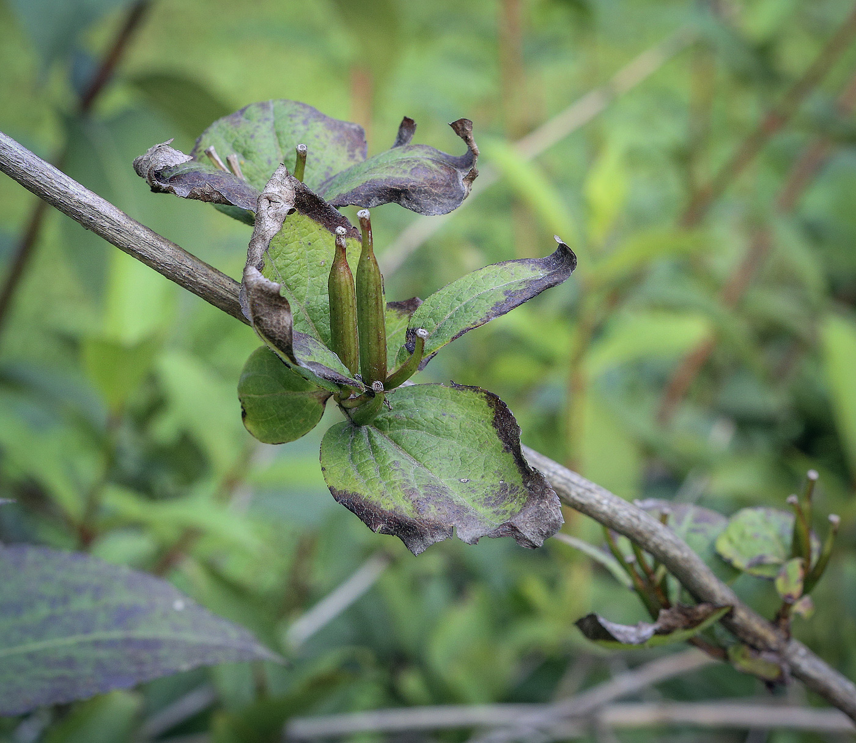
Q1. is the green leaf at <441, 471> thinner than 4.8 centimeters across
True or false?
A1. true

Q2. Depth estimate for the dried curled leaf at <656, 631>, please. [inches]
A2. Looks like 6.2 inches.

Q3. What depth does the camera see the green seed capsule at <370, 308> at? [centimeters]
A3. It's about 14.2 centimeters away.

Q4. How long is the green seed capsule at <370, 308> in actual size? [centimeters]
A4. Around 2.1 centimeters long.

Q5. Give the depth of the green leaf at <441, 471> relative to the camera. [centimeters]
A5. 14.4 centimeters, roughly.

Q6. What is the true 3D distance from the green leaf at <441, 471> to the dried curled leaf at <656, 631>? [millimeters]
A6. ~38 millimeters

